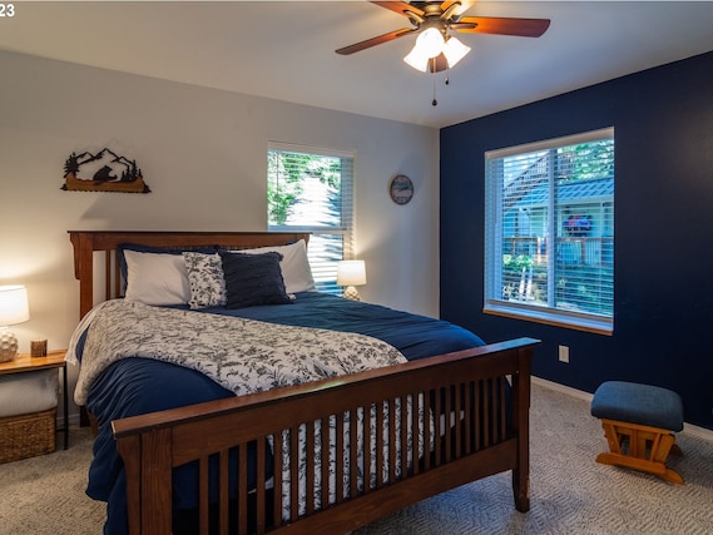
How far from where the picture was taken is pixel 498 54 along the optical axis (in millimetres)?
2717

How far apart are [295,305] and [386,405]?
1266mm

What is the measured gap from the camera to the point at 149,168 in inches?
125

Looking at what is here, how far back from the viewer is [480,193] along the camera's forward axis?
13.9ft

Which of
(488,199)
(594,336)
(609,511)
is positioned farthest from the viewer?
(488,199)

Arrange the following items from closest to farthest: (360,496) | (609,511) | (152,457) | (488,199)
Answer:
(152,457), (360,496), (609,511), (488,199)

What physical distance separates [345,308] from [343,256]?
1.66 meters

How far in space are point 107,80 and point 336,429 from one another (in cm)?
286

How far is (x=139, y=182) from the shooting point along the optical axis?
314 centimetres

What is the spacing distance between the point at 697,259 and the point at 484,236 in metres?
1.73

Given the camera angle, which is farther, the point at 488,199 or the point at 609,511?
the point at 488,199

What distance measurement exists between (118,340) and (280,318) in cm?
75

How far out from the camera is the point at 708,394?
8.95 feet

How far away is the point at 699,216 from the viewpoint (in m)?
2.74

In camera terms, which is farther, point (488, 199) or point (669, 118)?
point (488, 199)

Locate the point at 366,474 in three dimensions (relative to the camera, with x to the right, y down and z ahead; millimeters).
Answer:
(35, 723, 1550)

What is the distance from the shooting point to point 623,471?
2.31 metres

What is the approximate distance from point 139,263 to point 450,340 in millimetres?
1997

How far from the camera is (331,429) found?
1505mm

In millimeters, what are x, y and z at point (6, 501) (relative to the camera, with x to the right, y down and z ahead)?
(-1618, 1085, 2058)

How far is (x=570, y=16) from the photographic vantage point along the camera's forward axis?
2.25 metres

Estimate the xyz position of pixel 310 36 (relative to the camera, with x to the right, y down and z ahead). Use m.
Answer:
(-0.26, -1.29, 2.49)

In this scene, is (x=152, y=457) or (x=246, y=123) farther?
(x=246, y=123)
